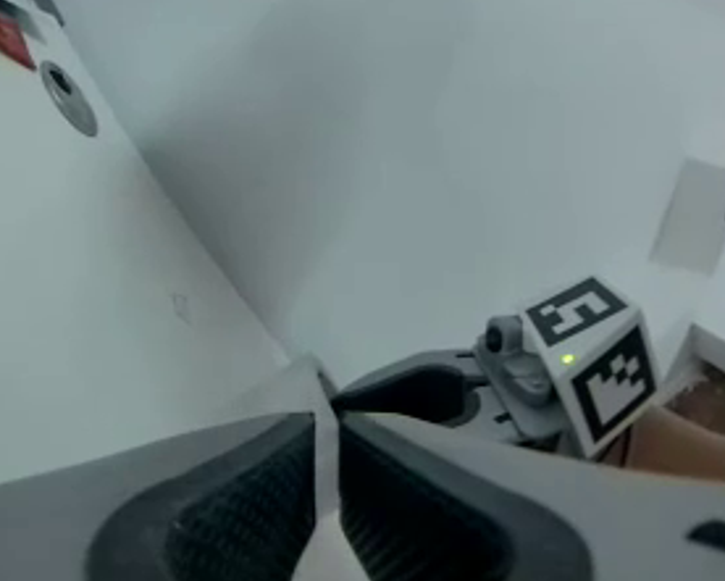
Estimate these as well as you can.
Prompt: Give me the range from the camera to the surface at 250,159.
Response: 426 millimetres

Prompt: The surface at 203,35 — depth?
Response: 346 millimetres

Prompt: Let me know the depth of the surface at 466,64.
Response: 465 millimetres

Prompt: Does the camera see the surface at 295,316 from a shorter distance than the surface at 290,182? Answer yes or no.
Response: No

